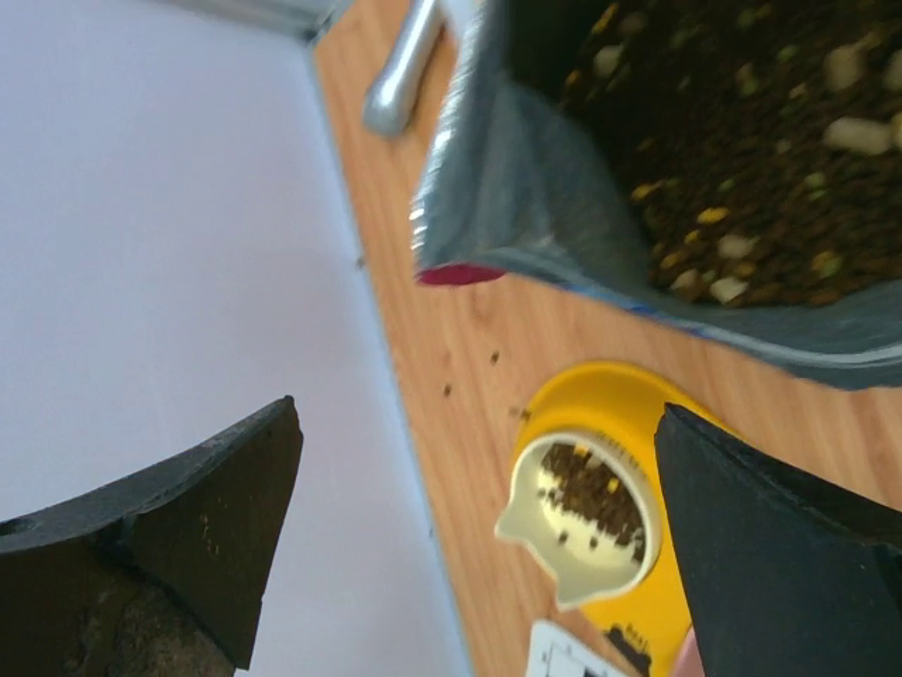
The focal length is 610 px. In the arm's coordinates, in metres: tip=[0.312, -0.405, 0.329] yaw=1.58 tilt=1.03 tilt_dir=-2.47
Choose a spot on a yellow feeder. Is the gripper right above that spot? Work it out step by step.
Yellow feeder: at (595, 409)
Spot straight below the gripper: (845, 323)
Error right in the picture: about -0.149 m
Error up in the picture: about -0.075 m
Picture right, in the arm's axes = (cos(yaw), sin(yaw)) = (cos(1.58), sin(1.58)) = (-0.009, 1.000)
Picture up, in the arm's axes = (-sin(yaw), cos(yaw)) = (-1.000, -0.009)
Move = error right * picture right + error up * picture up = -0.149 * (-0.009, 1.000) + (-0.075) * (-1.000, -0.009) = (0.076, -0.148) m
Target = tip + move = (0.312, -0.405) + (0.076, -0.148) = (0.388, -0.553) m
Length of the move = sqrt(0.076^2 + (-0.148)^2) = 0.166 m
Lined up (within 0.02 m)? 0.166 >= 0.02, so no
